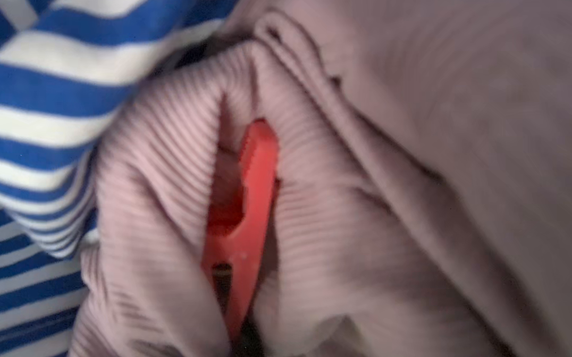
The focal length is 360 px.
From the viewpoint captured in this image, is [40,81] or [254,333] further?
[254,333]

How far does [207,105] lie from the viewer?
0.07 meters

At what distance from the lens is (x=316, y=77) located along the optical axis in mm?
73

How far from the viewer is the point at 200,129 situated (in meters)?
0.07

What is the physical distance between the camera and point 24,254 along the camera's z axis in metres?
0.09

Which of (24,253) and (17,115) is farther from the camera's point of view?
(24,253)

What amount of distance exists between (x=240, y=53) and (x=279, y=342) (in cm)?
6.2

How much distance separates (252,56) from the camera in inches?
2.91

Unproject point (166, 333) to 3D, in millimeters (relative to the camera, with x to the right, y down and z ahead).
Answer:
(-26, 31, 78)

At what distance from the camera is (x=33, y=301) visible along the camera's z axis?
0.288ft

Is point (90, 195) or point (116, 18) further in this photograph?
point (90, 195)

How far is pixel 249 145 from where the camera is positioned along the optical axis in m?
0.08

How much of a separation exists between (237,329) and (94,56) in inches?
2.51

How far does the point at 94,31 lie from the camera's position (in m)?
0.05

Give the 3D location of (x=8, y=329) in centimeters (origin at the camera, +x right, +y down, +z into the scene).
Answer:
(-6.9, 3.5, 8.2)

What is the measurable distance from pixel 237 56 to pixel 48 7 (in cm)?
3.8

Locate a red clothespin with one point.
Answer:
(245, 194)

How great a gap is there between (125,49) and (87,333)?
6.3 centimetres
